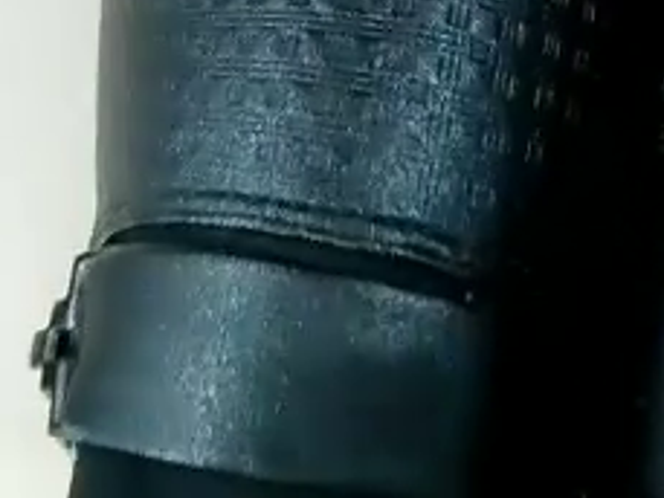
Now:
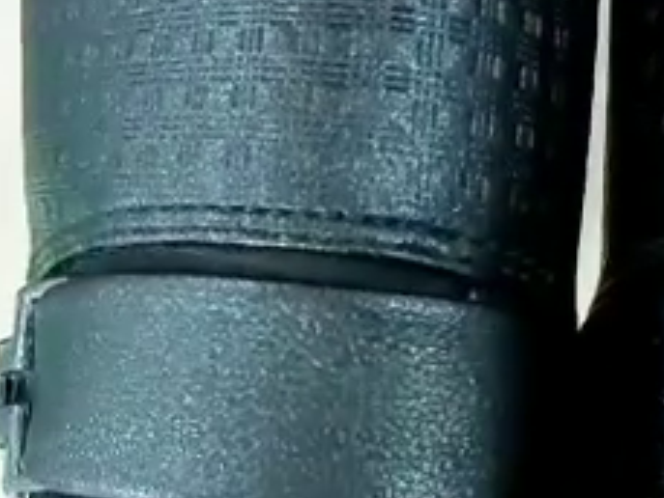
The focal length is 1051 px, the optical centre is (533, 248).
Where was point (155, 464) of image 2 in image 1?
moved
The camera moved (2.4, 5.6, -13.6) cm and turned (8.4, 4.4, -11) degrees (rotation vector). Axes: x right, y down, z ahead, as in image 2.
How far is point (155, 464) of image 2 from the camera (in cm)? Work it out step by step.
In image 1: it moved, so can't triangulate
Depth: about 9.2 cm
